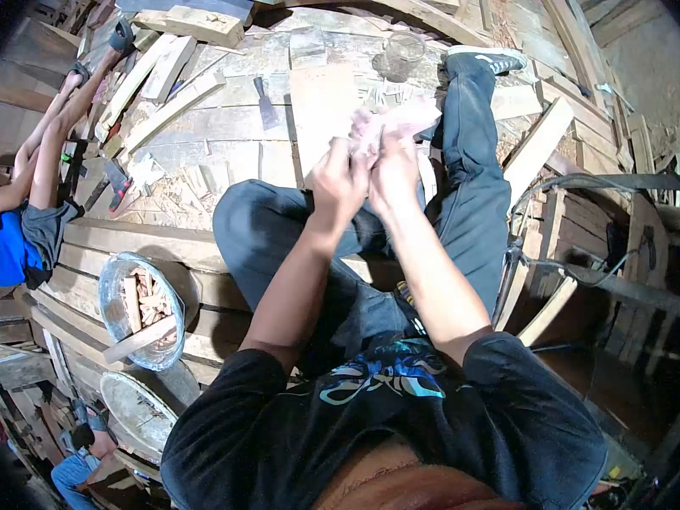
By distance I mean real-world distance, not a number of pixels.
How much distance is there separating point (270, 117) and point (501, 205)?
0.611m

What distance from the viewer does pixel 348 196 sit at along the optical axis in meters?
0.327

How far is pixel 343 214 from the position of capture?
0.345m

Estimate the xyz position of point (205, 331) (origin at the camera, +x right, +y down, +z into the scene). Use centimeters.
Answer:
(-34.7, 19.8, 58.9)

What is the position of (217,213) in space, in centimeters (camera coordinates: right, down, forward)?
(-20.8, -6.9, 40.6)

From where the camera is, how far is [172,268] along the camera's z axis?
511 mm

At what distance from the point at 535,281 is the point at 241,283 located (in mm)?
835

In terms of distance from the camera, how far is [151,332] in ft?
1.405

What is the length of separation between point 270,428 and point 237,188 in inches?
13.67

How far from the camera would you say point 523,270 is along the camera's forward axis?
67.9 centimetres

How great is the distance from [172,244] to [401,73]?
0.763 metres

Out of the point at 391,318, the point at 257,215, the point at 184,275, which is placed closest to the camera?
the point at 257,215

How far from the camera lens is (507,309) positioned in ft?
2.309

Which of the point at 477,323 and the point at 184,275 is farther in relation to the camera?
the point at 184,275

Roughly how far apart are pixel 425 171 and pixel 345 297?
1.134ft

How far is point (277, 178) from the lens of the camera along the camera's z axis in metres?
0.655

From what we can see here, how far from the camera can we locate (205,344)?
59.5cm

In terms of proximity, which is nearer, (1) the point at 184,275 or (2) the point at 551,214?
(1) the point at 184,275

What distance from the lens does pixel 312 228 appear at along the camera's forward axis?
0.361m

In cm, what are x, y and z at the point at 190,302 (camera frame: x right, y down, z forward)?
(-33.7, 10.7, 51.0)

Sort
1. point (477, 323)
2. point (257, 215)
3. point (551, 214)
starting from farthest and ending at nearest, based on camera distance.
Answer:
1. point (551, 214)
2. point (257, 215)
3. point (477, 323)

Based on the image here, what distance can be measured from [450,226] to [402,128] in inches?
9.35
